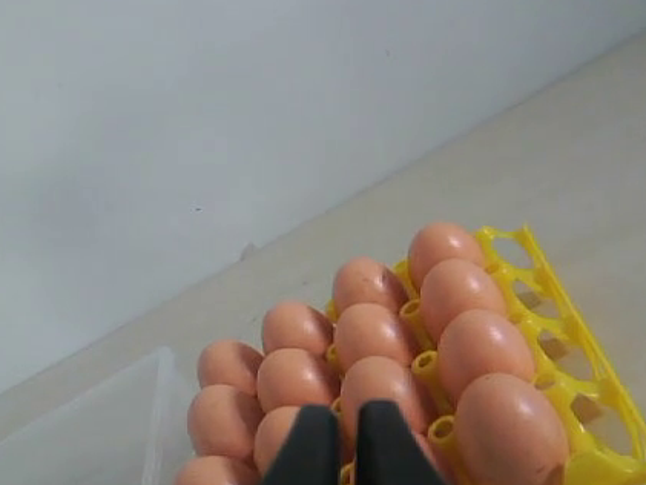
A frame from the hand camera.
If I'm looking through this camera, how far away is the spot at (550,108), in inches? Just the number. 24.9
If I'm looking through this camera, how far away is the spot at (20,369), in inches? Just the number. 30.6
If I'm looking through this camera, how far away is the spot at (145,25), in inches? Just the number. 24.1
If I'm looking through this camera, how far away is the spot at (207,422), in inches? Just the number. 15.5
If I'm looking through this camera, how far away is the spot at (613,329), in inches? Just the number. 15.4
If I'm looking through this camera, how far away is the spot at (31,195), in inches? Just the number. 26.9
